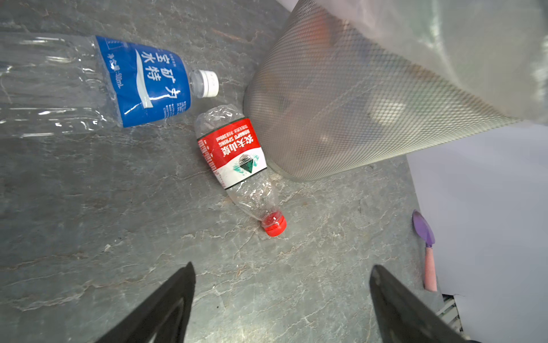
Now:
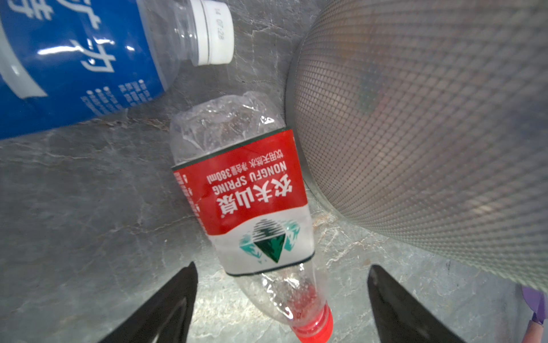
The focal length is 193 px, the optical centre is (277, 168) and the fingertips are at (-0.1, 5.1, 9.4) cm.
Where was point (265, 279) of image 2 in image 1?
[246, 185]
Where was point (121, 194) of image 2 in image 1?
[166, 160]
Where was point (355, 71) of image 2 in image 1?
[272, 94]
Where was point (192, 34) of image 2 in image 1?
[200, 84]
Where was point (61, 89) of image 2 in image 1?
[158, 104]
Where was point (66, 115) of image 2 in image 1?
[155, 116]
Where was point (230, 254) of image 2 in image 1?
[228, 174]
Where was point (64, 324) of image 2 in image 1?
[145, 223]
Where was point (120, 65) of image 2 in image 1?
[179, 95]
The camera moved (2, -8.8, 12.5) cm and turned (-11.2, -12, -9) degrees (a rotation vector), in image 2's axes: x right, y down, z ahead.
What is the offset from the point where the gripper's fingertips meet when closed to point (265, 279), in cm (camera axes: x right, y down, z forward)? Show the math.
Same point in image 1: (246, 185)
Lens distortion: small
Corrected for the turn = (246, 185) rotated by (11.2, 12, 9) degrees = (287, 145)
Disparity in y = 145 - 279 = -134 px
Pixels from centre = 145 - 168 = -23 px
Depth = (focal length * move down - pixels from centre * move ahead) / disparity = (193 * (-8.8) - (-23) * 12.5) / (-134) = (-1698.4 - (-287.5)) / (-134) = -1410.9 / (-134) = 10.5 cm
Right of the camera ~ -0.7 cm
Down from the camera ~ 5.6 cm
From the fingertips = (right, down, depth) - fingertips = (-0.7, 5.6, 10.5) - (-0.1, 5.1, 9.4) = (-0.6, 0.5, 1.1) cm
Would closing now pinch that exact spot? maybe
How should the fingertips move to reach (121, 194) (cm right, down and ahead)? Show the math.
Same point in image 1: (166, 160)
Lens distortion: small
Corrected for the turn = (166, 160) rotated by (11.2, 12, 9) degrees = (217, 110)
Disparity in x = 217 - 121 = 96 px
Pixels from centre = 217 - 277 = -60 px
Depth = (focal length * move right - pixels from centre * move ahead) / disparity = (193 * 2 - (-60) * 12.5) / 96 = (386 - (-750)) / 96 = 1136 / 96 = 11.8 cm
Right of the camera = (x - centre x) * depth / focal length = (121 - 277) * 11.8 / 193 = -9.5 cm
Down from the camera = (y - centre y) * depth / focal length = (194 - 168) * 11.8 / 193 = 1.6 cm
From the fingertips = (right, down, depth) - fingertips = (-9.5, 1.6, 11.8) - (-0.1, 5.1, 9.4) = (-9.4, -3.5, 2.4) cm
Would closing now pinch that exact spot? no
